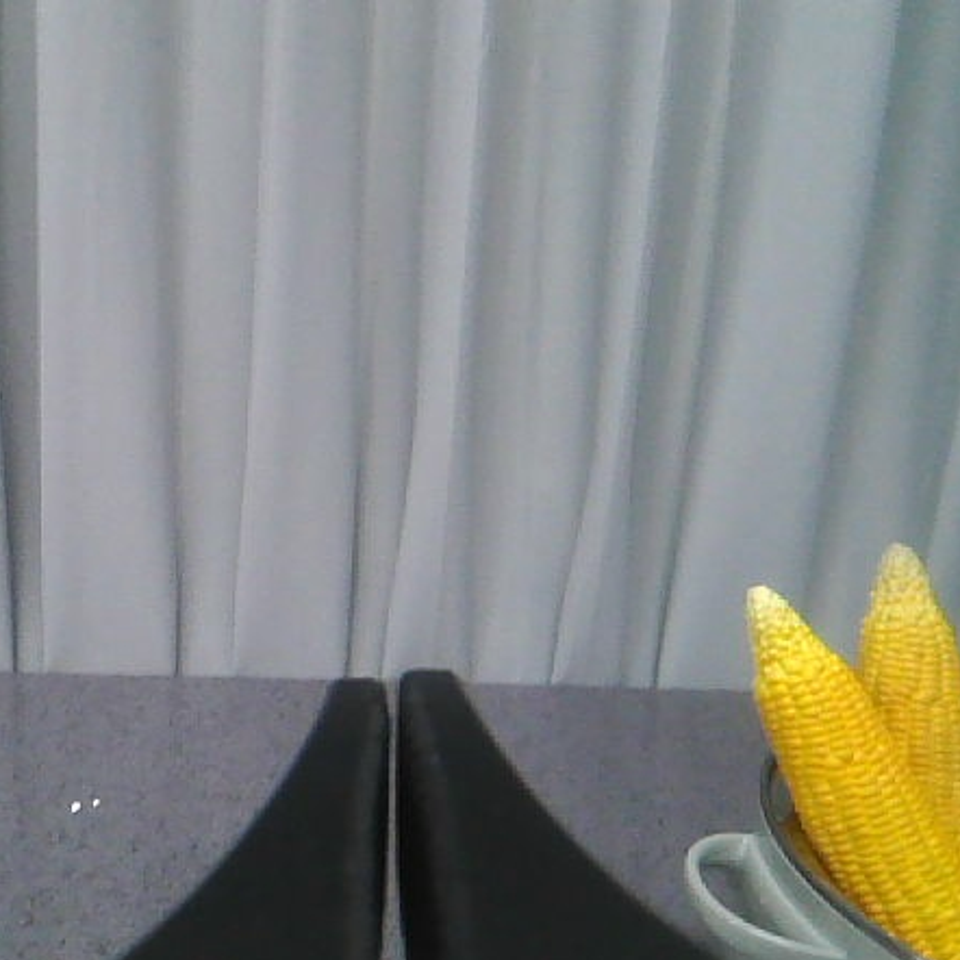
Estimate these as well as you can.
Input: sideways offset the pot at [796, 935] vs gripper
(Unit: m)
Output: 0.143 to the right
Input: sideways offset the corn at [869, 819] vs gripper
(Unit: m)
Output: 0.180 to the right
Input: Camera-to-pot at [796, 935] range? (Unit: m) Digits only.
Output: 0.375
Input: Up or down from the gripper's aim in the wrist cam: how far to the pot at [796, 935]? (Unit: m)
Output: 0.216 down
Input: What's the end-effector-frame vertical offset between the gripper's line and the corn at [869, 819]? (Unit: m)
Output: 0.195 down
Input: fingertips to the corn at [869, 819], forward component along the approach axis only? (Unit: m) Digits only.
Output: 0.220
